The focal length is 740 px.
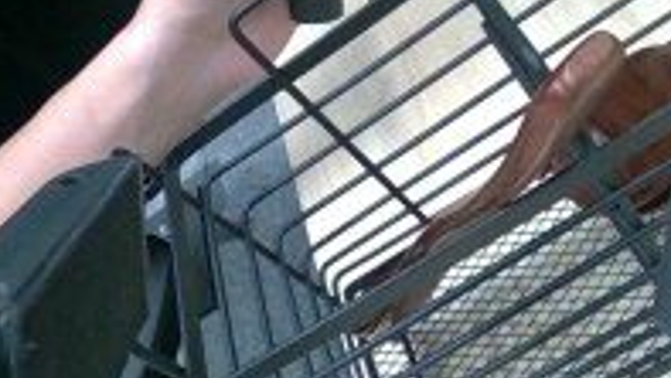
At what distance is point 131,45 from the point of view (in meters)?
0.302

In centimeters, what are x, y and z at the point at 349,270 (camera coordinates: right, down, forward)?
(0.5, 3.3, 30.6)

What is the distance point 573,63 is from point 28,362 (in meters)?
0.076

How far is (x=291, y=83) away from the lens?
20.1 centimetres

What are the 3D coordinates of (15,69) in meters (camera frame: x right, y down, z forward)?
(-0.523, -0.195, 1.192)

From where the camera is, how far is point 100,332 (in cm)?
8.4

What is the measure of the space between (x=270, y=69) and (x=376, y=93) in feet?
0.575

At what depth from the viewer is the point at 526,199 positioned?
0.454 ft

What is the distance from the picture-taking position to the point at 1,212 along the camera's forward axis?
13.04 inches

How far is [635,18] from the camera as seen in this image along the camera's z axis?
300 mm

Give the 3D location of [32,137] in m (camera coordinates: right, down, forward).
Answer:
(-0.134, -0.023, 0.325)

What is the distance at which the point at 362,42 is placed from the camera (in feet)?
1.287

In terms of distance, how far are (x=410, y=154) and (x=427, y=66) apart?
0.050 m

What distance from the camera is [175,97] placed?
12.40 inches

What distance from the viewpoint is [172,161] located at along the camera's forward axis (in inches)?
8.23

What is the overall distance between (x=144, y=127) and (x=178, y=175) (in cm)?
11.7
